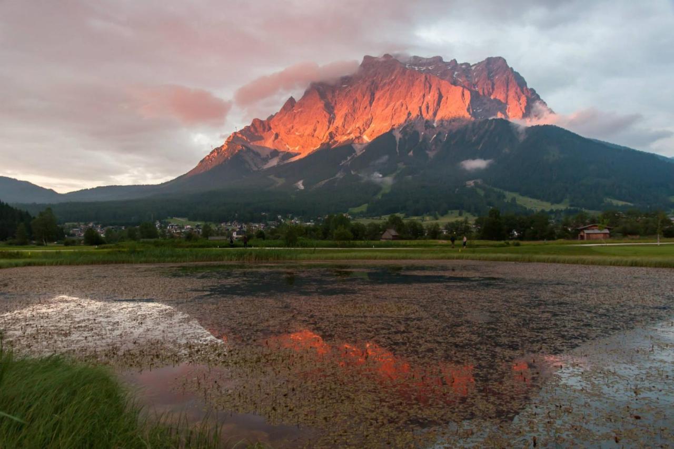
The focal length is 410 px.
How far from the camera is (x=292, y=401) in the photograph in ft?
34.3

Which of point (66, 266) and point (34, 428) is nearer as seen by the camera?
point (34, 428)

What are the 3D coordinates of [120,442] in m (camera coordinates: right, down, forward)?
(-3.41, 3.43, 6.52)

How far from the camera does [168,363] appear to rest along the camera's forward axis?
1354 cm

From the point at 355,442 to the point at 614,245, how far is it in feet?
249

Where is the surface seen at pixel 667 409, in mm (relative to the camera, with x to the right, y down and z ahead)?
(7803, 4370, 9766)

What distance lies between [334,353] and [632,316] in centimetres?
1551

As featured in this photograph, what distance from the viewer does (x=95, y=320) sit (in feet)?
66.0

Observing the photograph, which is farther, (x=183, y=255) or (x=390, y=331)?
(x=183, y=255)

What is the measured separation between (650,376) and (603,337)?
454cm

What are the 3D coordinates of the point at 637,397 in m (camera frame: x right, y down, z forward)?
(7.64, 4.40, 10.52)

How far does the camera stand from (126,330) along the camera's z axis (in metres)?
17.9

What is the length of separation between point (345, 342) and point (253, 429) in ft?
23.7

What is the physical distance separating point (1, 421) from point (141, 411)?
12.4 feet

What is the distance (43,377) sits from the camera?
8320 mm

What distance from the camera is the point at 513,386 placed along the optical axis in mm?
11367

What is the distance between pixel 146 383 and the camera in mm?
11711

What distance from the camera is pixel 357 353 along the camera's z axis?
569 inches

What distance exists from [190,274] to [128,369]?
3028 centimetres

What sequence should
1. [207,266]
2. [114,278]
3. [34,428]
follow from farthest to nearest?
1. [207,266]
2. [114,278]
3. [34,428]

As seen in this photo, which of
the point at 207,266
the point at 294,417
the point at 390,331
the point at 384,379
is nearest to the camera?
the point at 294,417

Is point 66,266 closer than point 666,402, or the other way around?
point 666,402

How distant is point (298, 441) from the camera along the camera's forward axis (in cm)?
852
